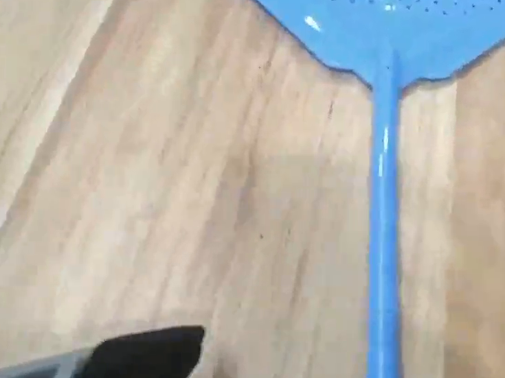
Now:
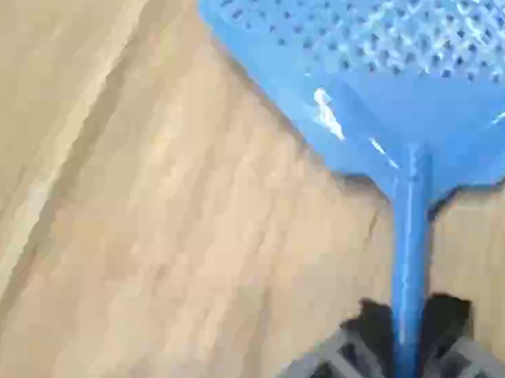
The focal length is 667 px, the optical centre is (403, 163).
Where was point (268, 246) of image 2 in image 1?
[251, 123]
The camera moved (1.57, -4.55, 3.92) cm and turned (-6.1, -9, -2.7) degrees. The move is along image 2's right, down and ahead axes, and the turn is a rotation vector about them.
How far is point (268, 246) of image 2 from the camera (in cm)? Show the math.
Same point in image 1: (251, 123)
Lens distortion: small
With the camera's turn undone = (251, 123) rotated by (6.1, 9, 2.7) degrees = (361, 48)
Parallax in y = 48 - 246 = -198 px
Pixels from centre = 48 - 163 = -115 px
Depth = (focal length * move down - pixels from centre * move ahead) / parallax = (667 * (-4.55) - (-115) * 3.92) / (-198) = (-3034.85 - (-450.8)) / (-198) = -2584.05 / (-198) = 13.1 cm
